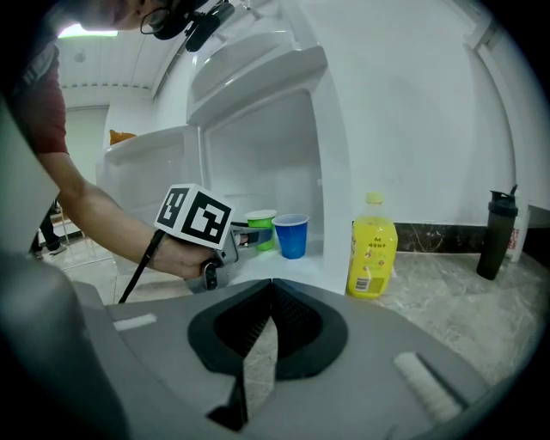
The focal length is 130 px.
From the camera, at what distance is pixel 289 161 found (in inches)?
13.48

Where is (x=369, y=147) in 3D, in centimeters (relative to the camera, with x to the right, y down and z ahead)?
(29.4, -21.3, 31.4)

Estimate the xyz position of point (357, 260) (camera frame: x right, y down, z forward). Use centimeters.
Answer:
(15.4, 8.1, 20.8)

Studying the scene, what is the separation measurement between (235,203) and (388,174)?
46.8 cm

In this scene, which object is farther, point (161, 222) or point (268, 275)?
point (268, 275)

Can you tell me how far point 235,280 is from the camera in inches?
9.46

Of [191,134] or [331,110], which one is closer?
[331,110]

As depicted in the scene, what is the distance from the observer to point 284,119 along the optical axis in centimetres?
24.0

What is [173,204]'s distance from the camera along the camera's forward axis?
0.470 ft

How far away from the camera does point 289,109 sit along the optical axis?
0.681 ft

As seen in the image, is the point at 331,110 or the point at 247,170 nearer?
the point at 331,110

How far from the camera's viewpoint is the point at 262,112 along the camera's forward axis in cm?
21.3

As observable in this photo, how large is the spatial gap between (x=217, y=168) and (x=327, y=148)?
0.827 ft

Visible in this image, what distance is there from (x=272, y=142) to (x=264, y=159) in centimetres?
5.8

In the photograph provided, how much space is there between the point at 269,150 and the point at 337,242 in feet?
1.04

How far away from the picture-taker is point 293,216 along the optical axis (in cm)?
29.8

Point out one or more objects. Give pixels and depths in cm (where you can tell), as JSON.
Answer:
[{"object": "dark shaker bottle", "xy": [497, 232]}, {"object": "yellow bottle", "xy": [371, 245], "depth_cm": 19.2}]

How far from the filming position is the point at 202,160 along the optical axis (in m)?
0.27
